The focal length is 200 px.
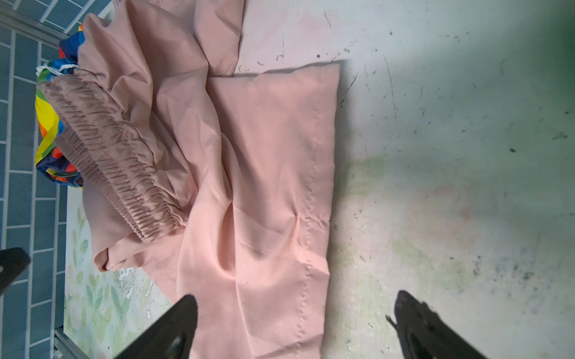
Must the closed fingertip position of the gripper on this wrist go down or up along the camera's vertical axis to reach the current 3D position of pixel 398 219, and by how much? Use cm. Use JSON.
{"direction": "up", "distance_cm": 2.7}

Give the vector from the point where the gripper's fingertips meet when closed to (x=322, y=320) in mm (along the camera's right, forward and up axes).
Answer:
(23, 54, -43)

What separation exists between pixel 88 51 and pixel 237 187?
19.3cm

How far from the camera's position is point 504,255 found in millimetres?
124

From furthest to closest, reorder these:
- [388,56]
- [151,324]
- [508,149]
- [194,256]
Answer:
[151,324] → [194,256] → [388,56] → [508,149]

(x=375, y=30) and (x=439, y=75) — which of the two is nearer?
(x=439, y=75)

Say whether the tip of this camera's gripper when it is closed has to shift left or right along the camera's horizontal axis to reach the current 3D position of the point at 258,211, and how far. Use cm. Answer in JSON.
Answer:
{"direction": "left", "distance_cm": 3.0}

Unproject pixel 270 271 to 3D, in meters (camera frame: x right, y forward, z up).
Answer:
(-0.018, 0.170, -0.068)

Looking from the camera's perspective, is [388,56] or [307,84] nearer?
[388,56]

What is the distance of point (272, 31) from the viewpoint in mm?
215

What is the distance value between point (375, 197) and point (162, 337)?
0.150 m

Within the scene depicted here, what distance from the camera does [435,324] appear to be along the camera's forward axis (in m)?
0.071

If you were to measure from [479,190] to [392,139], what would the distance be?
0.062m

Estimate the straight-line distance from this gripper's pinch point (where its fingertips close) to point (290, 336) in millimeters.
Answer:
84

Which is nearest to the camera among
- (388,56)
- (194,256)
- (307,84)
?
(388,56)

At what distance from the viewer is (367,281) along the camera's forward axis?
0.535ft

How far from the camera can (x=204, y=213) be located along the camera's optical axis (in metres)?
0.198

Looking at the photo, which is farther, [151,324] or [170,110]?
[151,324]

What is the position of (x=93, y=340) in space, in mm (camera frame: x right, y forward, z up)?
(-411, 415, -299)

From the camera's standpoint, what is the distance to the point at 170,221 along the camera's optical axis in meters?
0.221

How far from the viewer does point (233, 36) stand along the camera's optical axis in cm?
23.5

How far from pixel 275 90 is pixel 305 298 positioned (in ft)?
0.584

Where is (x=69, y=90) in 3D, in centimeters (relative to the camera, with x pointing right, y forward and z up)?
(-21.1, 19.1, 8.4)

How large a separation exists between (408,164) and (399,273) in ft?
0.253

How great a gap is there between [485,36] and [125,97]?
306 mm

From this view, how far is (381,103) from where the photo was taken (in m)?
0.162

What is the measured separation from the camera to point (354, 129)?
0.560 ft
